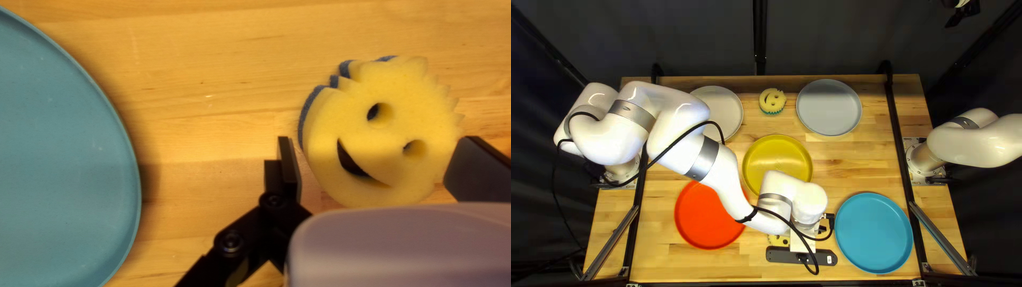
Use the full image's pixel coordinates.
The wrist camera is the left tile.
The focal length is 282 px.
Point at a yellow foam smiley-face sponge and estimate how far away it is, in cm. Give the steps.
Position in the image: (396, 84)
Edges: (299, 136), (459, 126)
Apparent size = sqrt((459 - 299)^2 + (136 - 126)^2) = 160 px
Physical size ≈ 9.9 cm
Depth = focal length * physical size / apparent size = 282 * 9.9 / 160 = 17.4 cm
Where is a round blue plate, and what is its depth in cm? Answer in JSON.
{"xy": [64, 154], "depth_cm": 21.4}
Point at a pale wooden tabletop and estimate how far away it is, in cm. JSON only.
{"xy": [207, 58], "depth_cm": 19.9}
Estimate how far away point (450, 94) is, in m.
0.212
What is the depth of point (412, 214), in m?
0.076
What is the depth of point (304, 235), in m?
0.073
